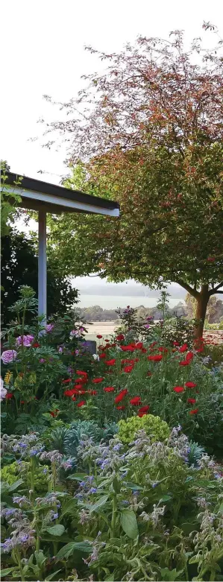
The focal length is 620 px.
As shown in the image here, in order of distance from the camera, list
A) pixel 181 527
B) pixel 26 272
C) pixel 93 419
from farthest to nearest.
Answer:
pixel 26 272 → pixel 93 419 → pixel 181 527

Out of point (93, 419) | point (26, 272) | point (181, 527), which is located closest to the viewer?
point (181, 527)

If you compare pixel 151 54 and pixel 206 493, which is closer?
pixel 206 493

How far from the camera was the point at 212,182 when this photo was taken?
10203 millimetres

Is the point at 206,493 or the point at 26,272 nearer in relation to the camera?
the point at 206,493

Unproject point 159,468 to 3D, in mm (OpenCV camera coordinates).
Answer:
(204, 760, 2656)

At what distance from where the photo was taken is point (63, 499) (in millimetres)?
2596

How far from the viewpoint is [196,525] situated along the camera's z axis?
256 centimetres

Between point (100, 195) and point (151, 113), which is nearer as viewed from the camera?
point (151, 113)

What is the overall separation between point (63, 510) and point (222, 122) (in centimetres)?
925

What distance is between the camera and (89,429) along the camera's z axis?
378 cm

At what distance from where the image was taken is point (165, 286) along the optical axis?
12094 mm

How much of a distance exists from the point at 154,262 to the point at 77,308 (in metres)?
3.68

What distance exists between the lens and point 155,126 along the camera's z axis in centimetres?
1053

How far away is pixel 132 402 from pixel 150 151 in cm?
689

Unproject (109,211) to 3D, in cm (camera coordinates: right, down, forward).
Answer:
(-3, -98, 761)

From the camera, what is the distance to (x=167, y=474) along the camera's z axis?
8.79 ft

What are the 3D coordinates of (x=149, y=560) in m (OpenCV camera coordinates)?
(0.14, 1.03, 2.36)

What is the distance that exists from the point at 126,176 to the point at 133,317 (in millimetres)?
2399

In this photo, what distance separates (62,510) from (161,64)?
9.76 m

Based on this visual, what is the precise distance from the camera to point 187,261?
10.8 metres

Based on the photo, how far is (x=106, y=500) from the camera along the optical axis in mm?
2365

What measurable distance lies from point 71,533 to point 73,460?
0.50 m
